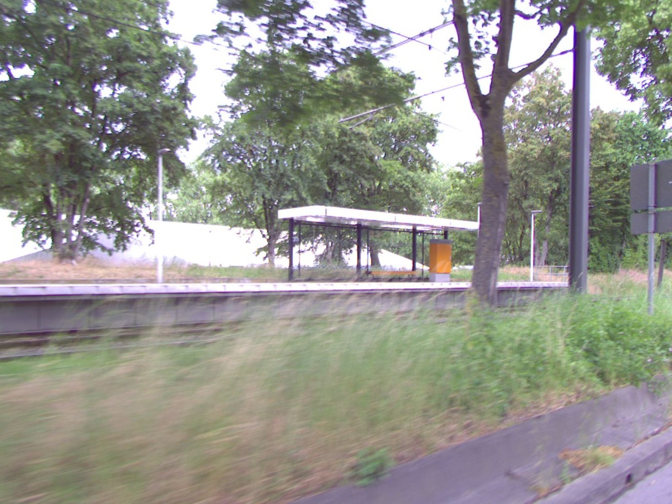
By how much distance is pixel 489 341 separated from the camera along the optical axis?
5.29m

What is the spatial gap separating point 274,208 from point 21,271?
1023 centimetres

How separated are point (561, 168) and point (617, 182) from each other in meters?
8.50

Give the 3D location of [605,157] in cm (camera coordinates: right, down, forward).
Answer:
(1965, -666, 3955)

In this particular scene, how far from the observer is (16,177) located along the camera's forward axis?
1967 centimetres

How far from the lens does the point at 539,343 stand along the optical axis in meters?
4.80

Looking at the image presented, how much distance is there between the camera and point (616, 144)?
3966cm

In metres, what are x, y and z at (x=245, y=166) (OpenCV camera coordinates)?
(-3.87, -3.51, 22.59)

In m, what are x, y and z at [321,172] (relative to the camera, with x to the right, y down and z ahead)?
(-0.65, -3.35, 23.33)

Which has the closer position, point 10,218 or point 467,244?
point 10,218

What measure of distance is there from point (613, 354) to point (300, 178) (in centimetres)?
1798

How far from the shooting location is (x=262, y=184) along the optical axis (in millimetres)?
21849

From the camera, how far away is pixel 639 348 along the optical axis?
18.8ft

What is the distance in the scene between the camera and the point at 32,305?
41.5 feet

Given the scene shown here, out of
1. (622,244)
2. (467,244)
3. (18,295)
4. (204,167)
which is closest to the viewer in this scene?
(18,295)

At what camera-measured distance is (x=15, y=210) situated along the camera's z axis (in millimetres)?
23035

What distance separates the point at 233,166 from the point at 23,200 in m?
10.7

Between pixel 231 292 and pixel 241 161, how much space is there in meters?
10.0

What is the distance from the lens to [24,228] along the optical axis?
74.2 feet

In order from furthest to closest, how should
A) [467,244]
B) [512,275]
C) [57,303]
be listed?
1. [467,244]
2. [512,275]
3. [57,303]

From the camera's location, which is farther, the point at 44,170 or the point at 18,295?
the point at 44,170

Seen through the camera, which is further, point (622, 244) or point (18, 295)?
point (622, 244)

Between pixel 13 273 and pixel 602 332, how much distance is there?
49.2 feet
